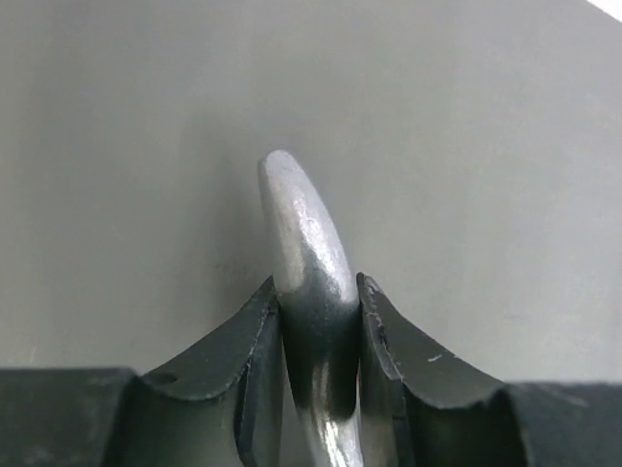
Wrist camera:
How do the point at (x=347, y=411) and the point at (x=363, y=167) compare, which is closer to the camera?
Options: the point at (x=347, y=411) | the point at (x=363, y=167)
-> the point at (x=347, y=411)
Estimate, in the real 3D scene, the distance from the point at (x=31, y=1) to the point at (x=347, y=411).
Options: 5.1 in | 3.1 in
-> 5.1 in
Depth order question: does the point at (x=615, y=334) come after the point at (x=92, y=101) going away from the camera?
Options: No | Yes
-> Yes
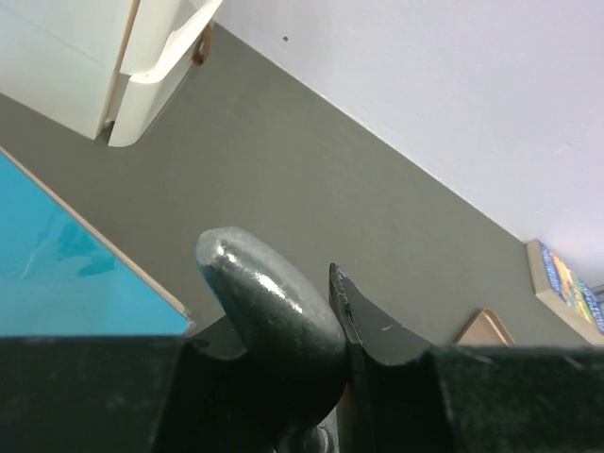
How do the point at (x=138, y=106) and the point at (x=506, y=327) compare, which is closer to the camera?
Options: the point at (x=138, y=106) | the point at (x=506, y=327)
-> the point at (x=138, y=106)
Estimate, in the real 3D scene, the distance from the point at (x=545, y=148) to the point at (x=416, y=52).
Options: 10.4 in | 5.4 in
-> 10.4 in
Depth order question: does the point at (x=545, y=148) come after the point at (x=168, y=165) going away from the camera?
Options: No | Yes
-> Yes
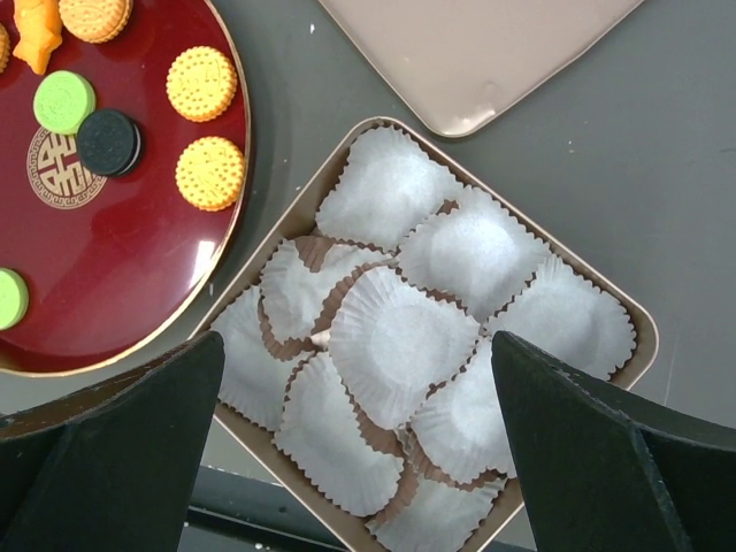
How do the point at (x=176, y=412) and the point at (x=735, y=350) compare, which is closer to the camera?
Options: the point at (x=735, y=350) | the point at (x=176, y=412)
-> the point at (x=176, y=412)
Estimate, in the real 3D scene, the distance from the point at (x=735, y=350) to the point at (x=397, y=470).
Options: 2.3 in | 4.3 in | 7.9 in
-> 7.9 in
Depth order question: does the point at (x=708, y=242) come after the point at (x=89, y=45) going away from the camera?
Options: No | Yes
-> No
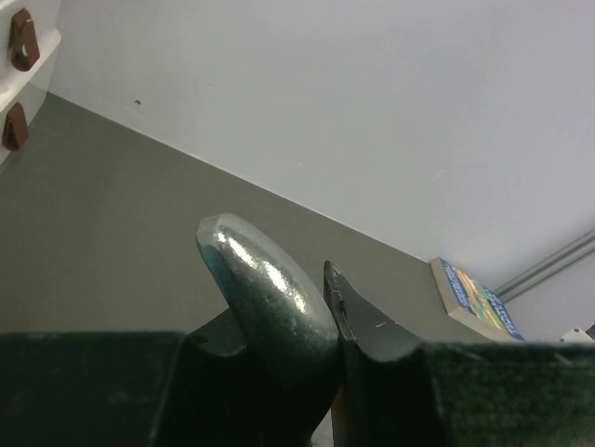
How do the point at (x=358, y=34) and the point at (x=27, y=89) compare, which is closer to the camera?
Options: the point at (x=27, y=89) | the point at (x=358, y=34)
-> the point at (x=27, y=89)
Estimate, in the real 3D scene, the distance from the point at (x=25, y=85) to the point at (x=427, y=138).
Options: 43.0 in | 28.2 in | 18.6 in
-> 18.6 in
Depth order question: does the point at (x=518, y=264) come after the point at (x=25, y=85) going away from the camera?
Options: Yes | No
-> Yes
